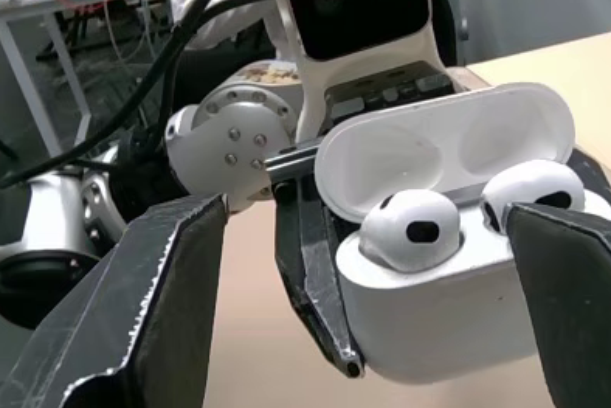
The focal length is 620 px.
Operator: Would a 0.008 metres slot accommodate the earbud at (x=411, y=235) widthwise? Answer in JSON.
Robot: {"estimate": false}
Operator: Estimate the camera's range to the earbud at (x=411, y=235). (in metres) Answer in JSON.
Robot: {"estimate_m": 0.113}
